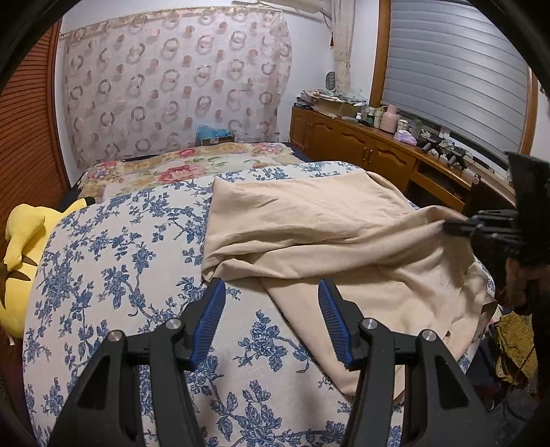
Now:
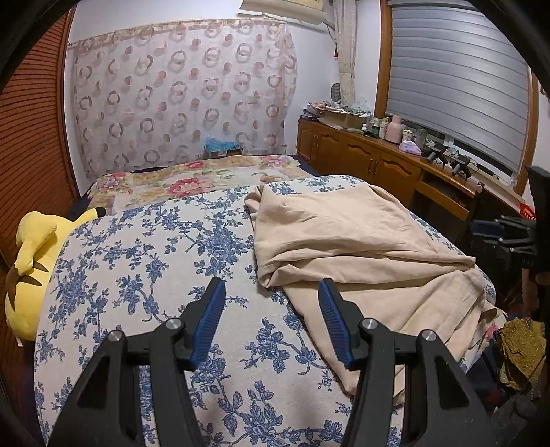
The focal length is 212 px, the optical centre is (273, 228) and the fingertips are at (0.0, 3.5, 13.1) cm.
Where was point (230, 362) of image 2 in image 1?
[222, 360]
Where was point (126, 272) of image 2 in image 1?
[111, 263]
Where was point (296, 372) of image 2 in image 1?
[294, 370]
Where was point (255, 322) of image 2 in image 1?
[248, 315]
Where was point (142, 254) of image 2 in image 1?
[128, 243]
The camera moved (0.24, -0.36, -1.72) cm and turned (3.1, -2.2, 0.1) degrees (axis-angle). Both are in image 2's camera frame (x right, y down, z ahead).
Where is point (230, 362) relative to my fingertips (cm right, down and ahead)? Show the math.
In image 1: (222, 360)
Lens distortion: too large to triangulate
Depth by eye ≈ 15.2 cm
Right of the camera ≈ -3.6 cm
Down from the camera ≈ 11.3 cm
Offset = (right, down, depth) - fingertips = (-3.6, 11.3, 15.2) - (0.0, 3.5, 13.1) = (-3.6, 7.8, 2.1) cm
Between the fingers? no
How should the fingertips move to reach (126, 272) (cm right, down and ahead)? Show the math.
In image 1: (111, 263)
Lens distortion: too large to triangulate
Depth by eye ≈ 21.5 cm
Right of the camera ≈ -18.4 cm
Down from the camera ≈ 5.5 cm
Offset = (right, down, depth) - fingertips = (-18.4, 5.5, 21.5) - (0.0, 3.5, 13.1) = (-18.4, 2.0, 8.4) cm
Between the fingers? no
